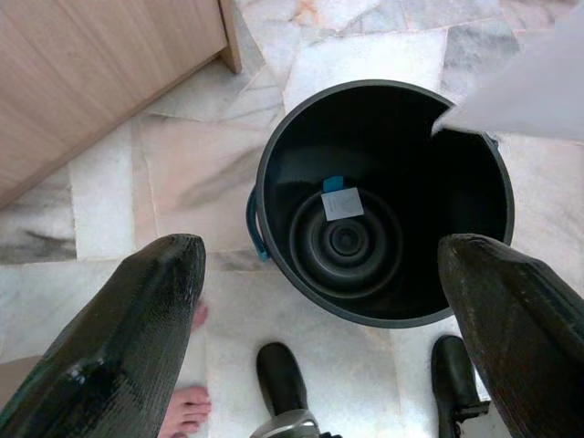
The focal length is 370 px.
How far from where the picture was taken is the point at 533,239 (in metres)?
0.701

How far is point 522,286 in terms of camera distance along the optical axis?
66 mm

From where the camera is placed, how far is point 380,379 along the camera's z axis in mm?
632

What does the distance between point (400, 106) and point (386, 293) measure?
0.303 metres

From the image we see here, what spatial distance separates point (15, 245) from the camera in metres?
0.677

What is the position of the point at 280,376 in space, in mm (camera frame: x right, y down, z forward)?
(-21, 257, 607)

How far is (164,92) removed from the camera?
729 millimetres

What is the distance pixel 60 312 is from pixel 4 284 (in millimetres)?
118

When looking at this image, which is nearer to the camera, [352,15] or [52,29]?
[52,29]

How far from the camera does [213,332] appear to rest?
2.116 ft

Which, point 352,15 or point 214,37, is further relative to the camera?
point 352,15

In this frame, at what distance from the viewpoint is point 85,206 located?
2.283 ft

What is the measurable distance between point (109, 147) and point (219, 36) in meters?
0.304

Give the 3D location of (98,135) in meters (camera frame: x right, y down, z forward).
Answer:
(-0.357, -0.156, 0.670)

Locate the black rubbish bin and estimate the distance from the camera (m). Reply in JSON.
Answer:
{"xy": [383, 202], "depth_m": 0.672}

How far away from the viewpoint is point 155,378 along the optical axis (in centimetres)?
7.1

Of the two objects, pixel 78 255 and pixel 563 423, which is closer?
pixel 563 423

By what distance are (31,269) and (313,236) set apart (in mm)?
518
